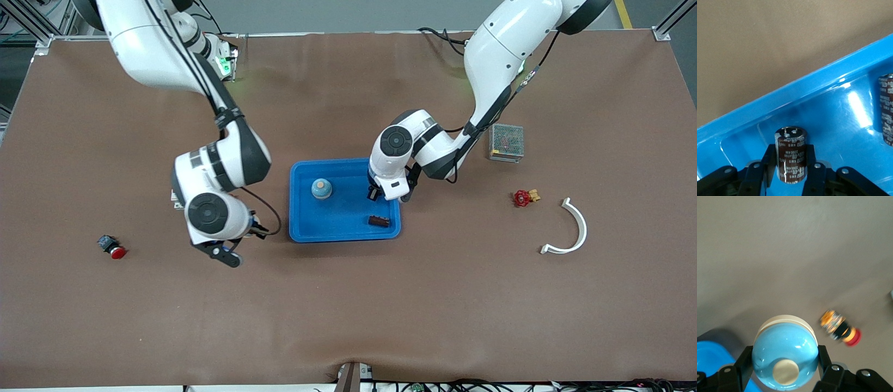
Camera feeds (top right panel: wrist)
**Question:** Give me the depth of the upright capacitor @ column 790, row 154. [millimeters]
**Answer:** ~134 mm

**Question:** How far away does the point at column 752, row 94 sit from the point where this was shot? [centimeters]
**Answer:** ~16.1 cm

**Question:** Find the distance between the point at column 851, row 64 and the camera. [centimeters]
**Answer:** ~11.3 cm

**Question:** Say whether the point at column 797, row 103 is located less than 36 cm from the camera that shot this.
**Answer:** Yep

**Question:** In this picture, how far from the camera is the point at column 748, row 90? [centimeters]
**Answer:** ~16.1 cm

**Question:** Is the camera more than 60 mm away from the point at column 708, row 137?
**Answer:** Yep

